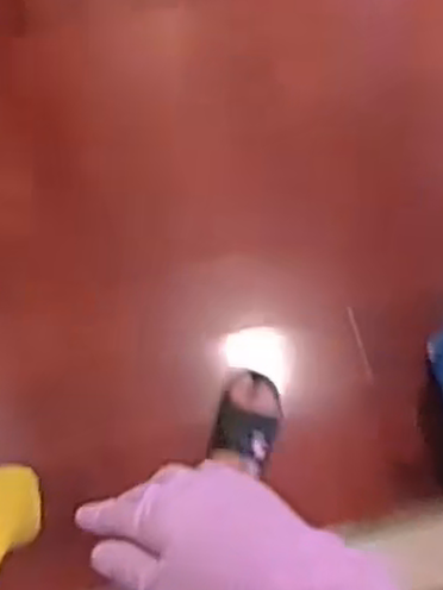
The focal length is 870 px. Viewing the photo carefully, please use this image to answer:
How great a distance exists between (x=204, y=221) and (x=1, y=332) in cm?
41.1

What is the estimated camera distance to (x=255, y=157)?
1628 millimetres

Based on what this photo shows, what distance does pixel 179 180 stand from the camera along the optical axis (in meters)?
1.611

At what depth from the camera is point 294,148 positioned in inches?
63.73

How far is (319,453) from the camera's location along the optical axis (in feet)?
4.719

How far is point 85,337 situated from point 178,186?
1.067 ft

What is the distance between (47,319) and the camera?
1.533 metres

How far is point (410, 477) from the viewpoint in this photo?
139.0 cm

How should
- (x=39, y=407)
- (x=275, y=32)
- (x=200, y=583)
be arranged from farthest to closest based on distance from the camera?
(x=275, y=32) → (x=39, y=407) → (x=200, y=583)

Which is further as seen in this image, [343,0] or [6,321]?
[343,0]

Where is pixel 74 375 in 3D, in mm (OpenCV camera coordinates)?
(-255, 139, 1526)

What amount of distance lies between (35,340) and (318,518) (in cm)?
56.5

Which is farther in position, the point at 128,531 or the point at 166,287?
the point at 166,287

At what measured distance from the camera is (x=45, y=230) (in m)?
1.546

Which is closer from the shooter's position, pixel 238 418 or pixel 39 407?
pixel 238 418

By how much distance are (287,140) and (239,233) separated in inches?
7.79

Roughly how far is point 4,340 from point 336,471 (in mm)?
601

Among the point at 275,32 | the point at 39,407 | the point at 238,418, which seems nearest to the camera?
the point at 238,418

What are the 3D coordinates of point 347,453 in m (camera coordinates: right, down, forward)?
(0.199, 0.251, 1.390)

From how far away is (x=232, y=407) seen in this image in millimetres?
1288

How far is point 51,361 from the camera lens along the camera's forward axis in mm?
1522

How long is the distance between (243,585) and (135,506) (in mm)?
84

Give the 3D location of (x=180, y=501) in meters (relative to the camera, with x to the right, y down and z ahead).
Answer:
(-0.021, 0.107, 0.457)
